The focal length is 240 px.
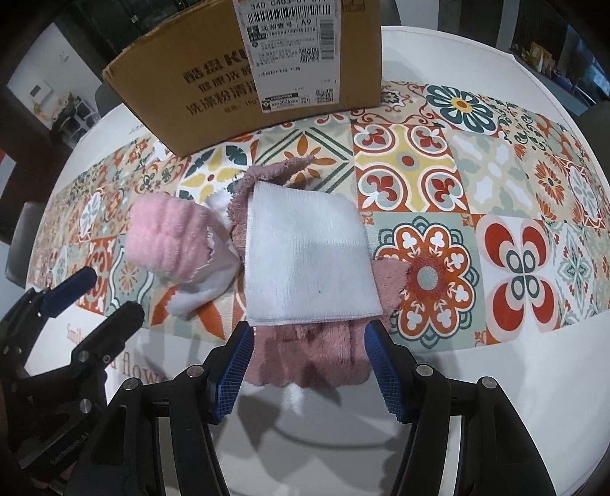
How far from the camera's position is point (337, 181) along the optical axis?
0.575ft

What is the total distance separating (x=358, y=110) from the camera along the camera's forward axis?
0.20 metres

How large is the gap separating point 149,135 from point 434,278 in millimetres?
422

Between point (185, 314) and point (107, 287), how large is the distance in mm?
139

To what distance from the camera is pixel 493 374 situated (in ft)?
0.37

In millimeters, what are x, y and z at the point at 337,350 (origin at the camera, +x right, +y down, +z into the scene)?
(17, 52, 131)

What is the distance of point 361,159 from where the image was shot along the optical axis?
177mm

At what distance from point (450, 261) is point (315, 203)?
0.10 meters

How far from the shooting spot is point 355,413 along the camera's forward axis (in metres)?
0.12

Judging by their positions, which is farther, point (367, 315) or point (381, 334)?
point (367, 315)

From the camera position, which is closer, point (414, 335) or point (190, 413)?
point (190, 413)

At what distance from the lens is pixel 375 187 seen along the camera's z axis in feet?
0.55

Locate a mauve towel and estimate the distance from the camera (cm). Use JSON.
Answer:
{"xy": [309, 359], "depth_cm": 13.6}

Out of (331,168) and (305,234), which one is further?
(331,168)

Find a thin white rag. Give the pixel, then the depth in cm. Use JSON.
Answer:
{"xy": [198, 293], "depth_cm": 15.5}

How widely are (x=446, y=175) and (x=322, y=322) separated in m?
0.15

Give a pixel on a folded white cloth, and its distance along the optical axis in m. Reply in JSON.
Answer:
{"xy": [309, 261], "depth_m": 0.128}

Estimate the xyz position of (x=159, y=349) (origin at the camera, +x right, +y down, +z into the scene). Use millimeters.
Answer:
(-127, 74, 162)

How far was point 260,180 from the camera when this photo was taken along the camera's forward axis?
131 mm

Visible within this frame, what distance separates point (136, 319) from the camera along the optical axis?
10.3 cm
